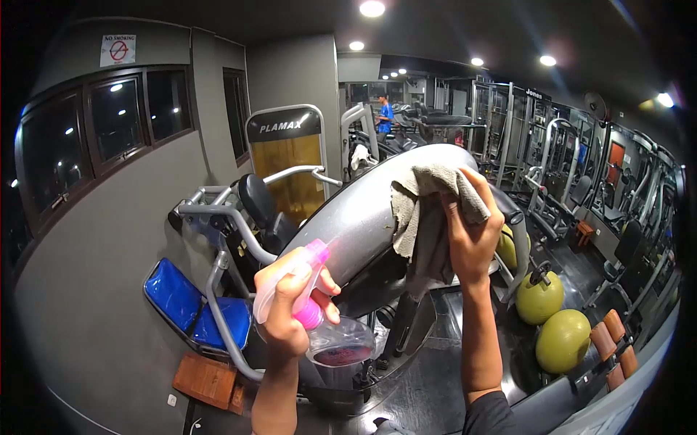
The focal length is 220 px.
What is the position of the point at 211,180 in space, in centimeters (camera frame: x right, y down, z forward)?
(-119.9, -37.5, 166.4)

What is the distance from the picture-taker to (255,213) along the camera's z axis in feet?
3.667

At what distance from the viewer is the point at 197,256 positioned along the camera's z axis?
1440 mm

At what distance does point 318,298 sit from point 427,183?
0.552ft

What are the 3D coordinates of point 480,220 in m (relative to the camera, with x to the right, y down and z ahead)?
(0.138, -0.003, 0.204)

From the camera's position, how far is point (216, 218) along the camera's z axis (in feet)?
3.596

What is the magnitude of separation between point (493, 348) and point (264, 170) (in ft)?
6.829

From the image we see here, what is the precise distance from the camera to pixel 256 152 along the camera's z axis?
1.781 m

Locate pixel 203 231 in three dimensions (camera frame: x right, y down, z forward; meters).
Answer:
(-0.948, 0.054, 1.241)

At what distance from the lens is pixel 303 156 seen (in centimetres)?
168.3

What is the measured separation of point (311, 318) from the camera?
0.191 metres

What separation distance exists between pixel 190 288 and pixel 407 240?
148.0 centimetres

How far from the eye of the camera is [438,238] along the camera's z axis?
25.0 centimetres

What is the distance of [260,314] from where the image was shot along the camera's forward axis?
0.162 m

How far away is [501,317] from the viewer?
1526 millimetres
